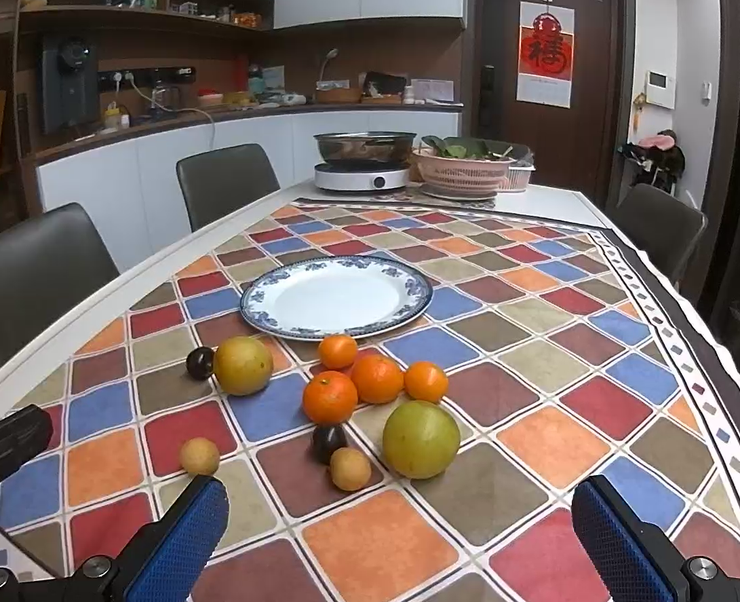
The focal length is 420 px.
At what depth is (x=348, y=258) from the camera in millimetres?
569

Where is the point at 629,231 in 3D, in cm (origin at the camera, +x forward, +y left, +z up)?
(82.2, -58.9, 17.9)

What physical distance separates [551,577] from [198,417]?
0.901ft

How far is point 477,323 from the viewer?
0.430m

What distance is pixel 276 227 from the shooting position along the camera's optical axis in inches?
30.40

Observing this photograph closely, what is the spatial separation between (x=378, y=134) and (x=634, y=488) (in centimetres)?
105.8

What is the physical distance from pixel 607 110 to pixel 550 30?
0.594 metres

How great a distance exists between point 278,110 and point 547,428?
209.2 cm

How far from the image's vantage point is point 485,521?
8.43 inches

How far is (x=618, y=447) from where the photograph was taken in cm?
25.9

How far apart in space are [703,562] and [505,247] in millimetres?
641

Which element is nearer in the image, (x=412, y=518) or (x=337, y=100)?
(x=412, y=518)

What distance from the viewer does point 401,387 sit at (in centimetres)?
31.0

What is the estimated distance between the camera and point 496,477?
0.246 metres

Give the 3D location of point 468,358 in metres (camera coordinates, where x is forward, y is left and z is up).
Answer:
(0.371, -0.089, -0.051)

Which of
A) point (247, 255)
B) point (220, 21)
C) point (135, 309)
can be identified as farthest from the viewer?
point (220, 21)

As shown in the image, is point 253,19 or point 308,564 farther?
point 253,19

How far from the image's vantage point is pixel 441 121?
1.977m

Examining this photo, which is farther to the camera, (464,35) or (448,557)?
(464,35)

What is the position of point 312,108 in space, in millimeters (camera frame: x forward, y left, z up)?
(2075, 319, 1037)

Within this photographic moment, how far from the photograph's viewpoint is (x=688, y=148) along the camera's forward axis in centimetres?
160.9

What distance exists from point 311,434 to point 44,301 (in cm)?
82.6

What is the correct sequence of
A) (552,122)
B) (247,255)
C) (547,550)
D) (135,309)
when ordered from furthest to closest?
(552,122) > (247,255) > (135,309) > (547,550)
